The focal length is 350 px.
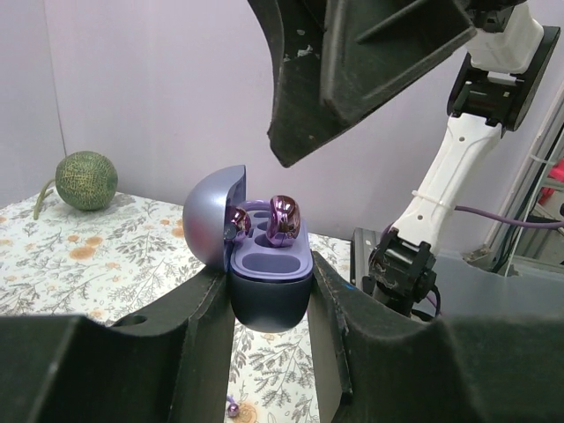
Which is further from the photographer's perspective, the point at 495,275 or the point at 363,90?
the point at 495,275

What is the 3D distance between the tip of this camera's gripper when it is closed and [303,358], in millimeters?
361

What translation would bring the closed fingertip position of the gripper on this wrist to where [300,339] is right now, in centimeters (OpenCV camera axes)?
(3.7, 16.0, 34.2)

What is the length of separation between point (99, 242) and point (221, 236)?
618mm

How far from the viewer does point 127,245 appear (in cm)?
64.1

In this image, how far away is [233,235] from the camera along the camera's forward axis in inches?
4.35

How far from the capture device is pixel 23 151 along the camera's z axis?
747mm

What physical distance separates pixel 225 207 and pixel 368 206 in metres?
0.710

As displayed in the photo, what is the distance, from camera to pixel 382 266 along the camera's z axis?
481 millimetres

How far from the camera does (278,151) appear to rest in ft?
0.479

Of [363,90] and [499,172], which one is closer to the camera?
[363,90]

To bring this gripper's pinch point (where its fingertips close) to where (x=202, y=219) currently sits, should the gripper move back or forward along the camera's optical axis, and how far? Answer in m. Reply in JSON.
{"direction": "back", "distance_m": 0.046}

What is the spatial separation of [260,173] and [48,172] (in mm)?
516

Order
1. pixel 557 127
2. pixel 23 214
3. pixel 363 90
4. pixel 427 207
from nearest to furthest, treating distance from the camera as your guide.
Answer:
pixel 363 90 < pixel 427 207 < pixel 557 127 < pixel 23 214

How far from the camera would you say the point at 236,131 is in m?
0.759

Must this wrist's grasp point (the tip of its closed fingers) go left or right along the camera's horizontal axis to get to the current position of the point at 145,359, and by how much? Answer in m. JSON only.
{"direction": "left", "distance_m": 0.017}

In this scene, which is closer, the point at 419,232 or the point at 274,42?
the point at 274,42

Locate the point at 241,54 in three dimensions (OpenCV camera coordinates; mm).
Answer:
(-67, -322, 691)

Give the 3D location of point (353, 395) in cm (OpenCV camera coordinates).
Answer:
(1.5, 3.4, 6.5)

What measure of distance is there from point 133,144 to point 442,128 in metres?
0.684

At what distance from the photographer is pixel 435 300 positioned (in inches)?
24.19

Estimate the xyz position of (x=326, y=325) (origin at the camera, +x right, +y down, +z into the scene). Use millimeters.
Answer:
(13, 28, 88)

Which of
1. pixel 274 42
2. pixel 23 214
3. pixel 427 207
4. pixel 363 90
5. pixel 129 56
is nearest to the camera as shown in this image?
pixel 363 90

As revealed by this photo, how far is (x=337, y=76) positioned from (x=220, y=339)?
0.093 metres

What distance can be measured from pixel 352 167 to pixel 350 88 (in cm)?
64.8

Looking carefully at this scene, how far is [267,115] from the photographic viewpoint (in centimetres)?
73.3

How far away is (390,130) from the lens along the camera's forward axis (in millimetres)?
700
